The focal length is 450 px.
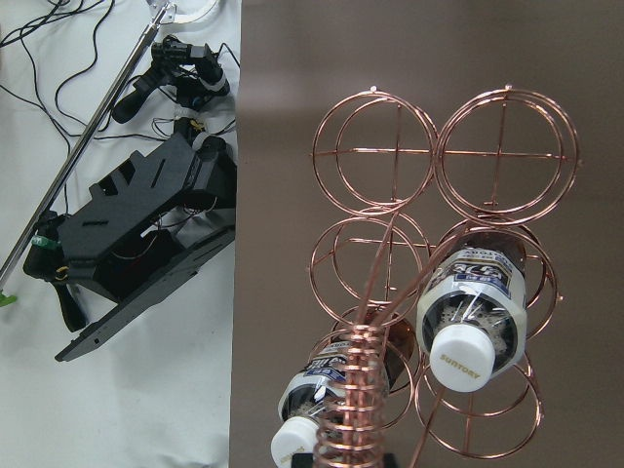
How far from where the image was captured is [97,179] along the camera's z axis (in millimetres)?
855

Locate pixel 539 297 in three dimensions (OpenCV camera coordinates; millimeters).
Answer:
(284, 77, 567)

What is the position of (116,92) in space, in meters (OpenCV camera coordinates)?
(-0.339, -0.251, 0.785)

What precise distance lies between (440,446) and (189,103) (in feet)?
2.11

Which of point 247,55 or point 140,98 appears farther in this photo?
point 140,98

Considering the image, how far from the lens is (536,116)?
1.799 feet

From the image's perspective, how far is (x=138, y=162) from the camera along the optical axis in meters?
0.70

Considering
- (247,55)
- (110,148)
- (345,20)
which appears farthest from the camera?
(110,148)

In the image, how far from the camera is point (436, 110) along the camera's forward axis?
22.84 inches

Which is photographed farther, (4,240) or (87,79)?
(4,240)

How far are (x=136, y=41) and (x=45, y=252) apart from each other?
1.321 ft

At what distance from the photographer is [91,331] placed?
0.71m

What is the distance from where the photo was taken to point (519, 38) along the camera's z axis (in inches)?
21.47

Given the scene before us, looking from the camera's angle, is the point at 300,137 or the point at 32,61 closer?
the point at 300,137

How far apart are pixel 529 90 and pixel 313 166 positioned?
11.19 inches

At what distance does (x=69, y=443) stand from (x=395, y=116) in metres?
0.91

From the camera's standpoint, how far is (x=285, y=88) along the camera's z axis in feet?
2.07

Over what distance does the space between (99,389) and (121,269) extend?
13.82 inches

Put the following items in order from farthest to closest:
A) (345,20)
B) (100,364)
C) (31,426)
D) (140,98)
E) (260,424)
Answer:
(31,426)
(100,364)
(140,98)
(260,424)
(345,20)

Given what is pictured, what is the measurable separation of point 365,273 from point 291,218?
13.0 cm

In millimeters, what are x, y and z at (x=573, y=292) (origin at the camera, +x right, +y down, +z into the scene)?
(320, 68, 555)

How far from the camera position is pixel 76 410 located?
3.026 feet

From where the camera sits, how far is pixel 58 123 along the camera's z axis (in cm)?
86.9
